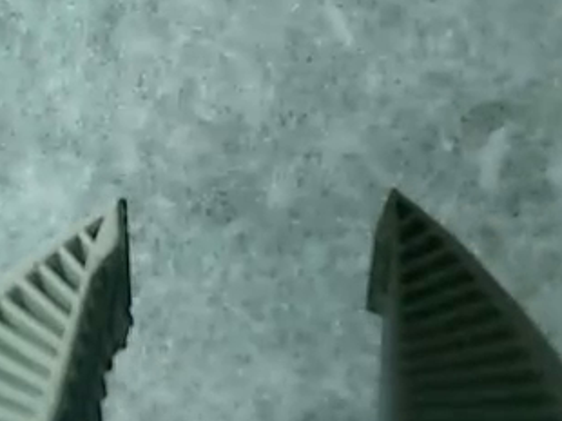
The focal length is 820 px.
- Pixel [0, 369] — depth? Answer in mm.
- Roughly 93 mm.
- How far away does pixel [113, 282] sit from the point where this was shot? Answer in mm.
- 117 mm or so.
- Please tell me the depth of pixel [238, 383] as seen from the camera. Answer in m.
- That's 0.156 m.
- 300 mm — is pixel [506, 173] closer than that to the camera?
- yes
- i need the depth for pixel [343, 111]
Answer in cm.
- Estimated at 15.6 cm.
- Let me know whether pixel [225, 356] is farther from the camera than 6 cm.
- yes
